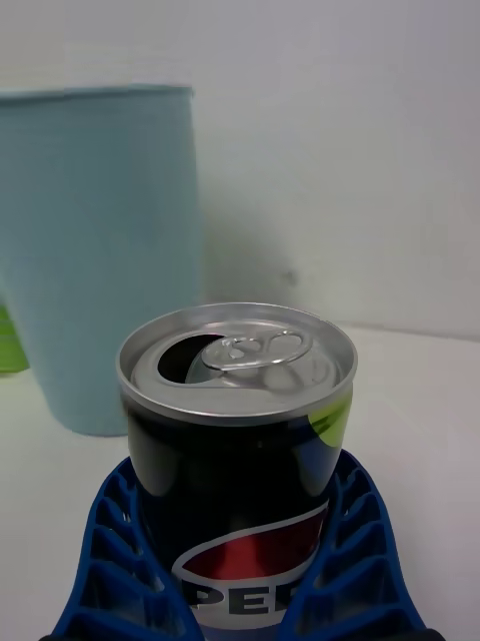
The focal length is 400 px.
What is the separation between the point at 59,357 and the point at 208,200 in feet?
0.727

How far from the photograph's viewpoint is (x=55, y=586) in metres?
0.197

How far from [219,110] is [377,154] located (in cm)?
14.6

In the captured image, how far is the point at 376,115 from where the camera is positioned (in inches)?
12.32

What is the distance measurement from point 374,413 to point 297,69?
280mm

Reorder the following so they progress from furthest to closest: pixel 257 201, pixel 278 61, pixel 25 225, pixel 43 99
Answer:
pixel 257 201 > pixel 278 61 > pixel 25 225 > pixel 43 99

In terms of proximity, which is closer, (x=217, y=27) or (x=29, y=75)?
(x=217, y=27)

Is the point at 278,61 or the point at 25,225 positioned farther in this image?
the point at 278,61

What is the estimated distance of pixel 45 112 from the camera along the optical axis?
7.37 inches

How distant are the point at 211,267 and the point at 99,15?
0.254 m

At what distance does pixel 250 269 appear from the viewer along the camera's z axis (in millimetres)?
420

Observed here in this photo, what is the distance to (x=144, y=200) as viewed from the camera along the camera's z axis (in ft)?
0.754

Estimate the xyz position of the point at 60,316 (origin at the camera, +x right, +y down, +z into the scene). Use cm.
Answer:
(-11.0, -0.4, 24.5)

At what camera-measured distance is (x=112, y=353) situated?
0.261 m

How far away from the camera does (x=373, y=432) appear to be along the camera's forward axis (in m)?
0.273

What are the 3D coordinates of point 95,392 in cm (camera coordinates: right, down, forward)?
(-9.8, 4.8, 27.3)

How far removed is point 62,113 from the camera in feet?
0.622
